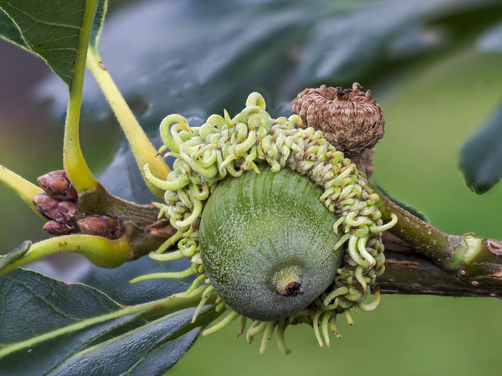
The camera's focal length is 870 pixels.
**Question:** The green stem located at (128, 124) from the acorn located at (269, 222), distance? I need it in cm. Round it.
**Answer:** 3 cm

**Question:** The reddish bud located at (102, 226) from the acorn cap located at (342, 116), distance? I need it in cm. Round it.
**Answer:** 4 cm

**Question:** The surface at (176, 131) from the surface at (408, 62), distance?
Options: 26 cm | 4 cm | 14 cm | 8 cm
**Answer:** 8 cm

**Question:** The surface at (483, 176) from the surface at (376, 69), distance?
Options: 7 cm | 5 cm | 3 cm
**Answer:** 5 cm

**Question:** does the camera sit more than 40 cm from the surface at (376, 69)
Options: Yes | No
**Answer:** No

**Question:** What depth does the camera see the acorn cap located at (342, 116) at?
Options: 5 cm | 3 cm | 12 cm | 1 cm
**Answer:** 12 cm

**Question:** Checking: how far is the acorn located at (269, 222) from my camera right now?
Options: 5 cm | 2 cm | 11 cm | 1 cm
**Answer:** 11 cm

